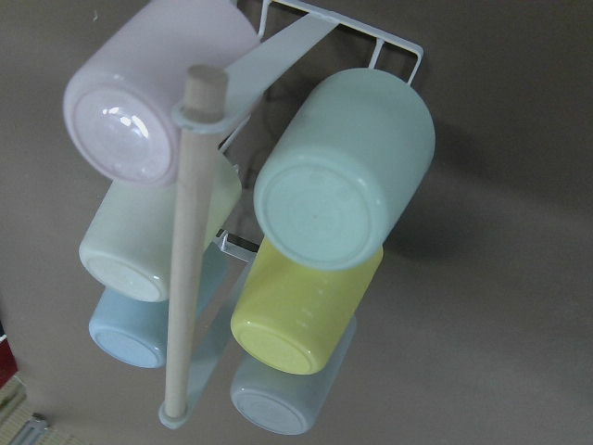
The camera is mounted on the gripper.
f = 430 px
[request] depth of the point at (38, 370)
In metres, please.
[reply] 0.752 metres, roughly.
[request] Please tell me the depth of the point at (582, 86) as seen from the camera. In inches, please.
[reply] Estimated at 10.2 inches.
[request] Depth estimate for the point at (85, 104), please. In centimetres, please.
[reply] It's about 17.5 centimetres away.
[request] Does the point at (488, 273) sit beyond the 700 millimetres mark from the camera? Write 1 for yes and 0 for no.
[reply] 0
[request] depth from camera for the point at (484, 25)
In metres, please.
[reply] 0.256 metres or so.
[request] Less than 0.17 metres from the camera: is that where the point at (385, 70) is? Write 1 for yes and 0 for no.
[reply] 0
